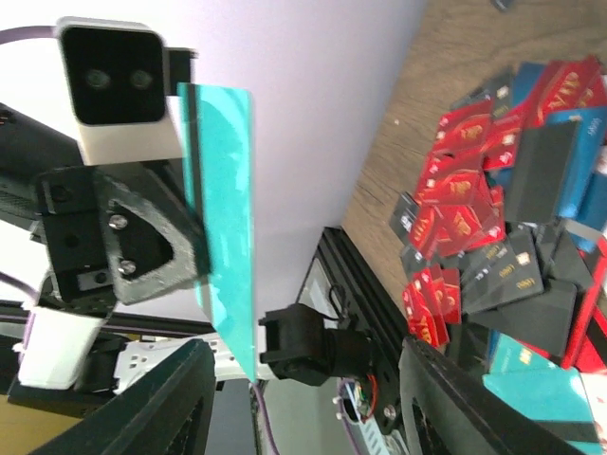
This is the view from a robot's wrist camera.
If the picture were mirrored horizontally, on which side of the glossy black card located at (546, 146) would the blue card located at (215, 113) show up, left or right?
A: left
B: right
B
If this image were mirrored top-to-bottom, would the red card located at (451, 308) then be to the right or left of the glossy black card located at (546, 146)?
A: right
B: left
B
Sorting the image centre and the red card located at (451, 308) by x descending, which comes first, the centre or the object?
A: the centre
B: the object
B
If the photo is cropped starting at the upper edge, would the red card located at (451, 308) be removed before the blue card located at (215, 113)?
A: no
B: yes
A
